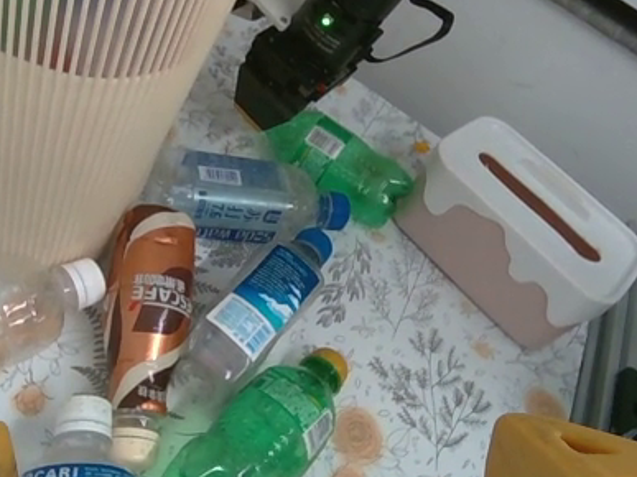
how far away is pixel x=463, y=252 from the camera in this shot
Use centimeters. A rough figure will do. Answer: 58cm.
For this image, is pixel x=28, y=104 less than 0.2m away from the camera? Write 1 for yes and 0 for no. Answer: 0
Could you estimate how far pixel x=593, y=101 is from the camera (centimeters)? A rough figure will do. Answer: 79cm.
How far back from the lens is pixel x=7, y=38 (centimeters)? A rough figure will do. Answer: 25cm.
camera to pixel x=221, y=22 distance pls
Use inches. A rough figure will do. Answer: 12in.
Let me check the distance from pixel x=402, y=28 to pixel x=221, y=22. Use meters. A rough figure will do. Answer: 0.56m.
